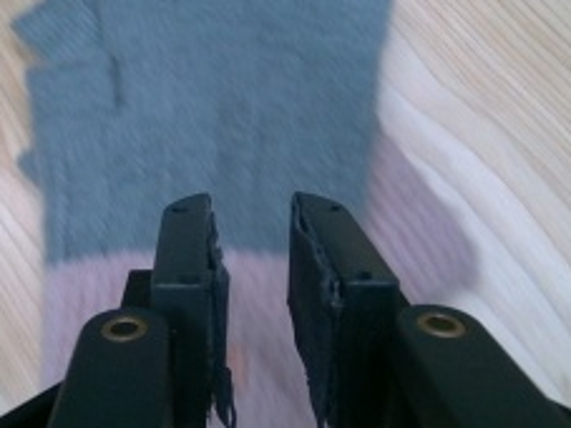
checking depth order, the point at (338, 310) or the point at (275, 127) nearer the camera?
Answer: the point at (338, 310)
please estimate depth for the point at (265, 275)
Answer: ~16.9 cm
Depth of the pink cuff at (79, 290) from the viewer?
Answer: ~16.2 cm
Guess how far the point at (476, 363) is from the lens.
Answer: ~6.7 cm
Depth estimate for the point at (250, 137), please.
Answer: ~17.0 cm
